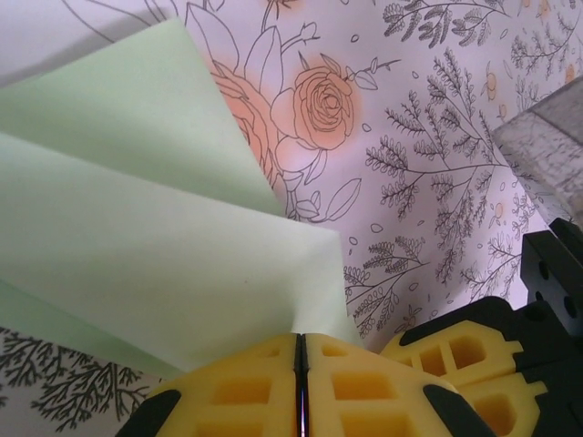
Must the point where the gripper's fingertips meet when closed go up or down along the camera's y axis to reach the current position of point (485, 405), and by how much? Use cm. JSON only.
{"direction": "down", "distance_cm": 1.8}

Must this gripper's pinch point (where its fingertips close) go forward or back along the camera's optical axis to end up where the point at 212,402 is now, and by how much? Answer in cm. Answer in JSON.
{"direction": "back", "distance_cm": 3.2}

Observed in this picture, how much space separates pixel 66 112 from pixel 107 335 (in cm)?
4.4

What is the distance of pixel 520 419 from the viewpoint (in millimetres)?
89

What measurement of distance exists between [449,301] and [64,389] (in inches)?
6.20

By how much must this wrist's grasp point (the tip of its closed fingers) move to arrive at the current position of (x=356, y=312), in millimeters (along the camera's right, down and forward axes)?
(21, 0, 36)

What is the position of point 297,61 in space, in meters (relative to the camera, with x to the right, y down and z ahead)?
(0.001, -0.047, 0.106)

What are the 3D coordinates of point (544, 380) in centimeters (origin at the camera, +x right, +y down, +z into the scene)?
(6.6, 4.2, 9.2)

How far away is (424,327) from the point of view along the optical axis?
0.12m

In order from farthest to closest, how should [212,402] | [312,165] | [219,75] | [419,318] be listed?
[419,318]
[312,165]
[219,75]
[212,402]

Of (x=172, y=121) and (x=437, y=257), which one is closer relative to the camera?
(x=172, y=121)

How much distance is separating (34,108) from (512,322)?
0.14 m

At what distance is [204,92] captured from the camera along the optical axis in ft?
0.28

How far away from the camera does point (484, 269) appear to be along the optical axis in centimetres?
19.2

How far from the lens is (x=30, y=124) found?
0.06 meters

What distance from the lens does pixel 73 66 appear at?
6.9 cm

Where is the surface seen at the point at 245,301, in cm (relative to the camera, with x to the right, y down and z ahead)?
(-1.1, 1.8, 7.8)

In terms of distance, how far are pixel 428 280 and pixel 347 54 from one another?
0.333ft

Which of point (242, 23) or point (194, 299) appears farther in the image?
point (242, 23)

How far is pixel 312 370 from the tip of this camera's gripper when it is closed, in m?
0.02

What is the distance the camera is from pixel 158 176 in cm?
7.4

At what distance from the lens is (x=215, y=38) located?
0.09 m

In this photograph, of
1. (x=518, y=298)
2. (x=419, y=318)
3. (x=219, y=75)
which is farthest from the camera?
(x=518, y=298)

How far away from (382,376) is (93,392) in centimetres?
6.3

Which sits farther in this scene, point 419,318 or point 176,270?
point 419,318

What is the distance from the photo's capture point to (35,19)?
6.7cm
